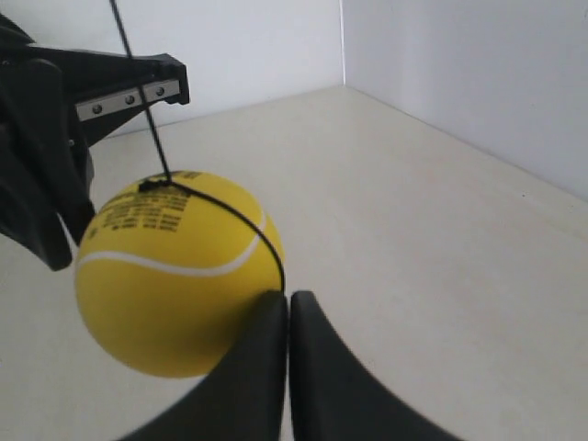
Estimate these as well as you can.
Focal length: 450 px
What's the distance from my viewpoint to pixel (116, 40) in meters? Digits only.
0.702

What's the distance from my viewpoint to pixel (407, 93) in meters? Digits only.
0.711

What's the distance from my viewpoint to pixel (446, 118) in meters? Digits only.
0.636

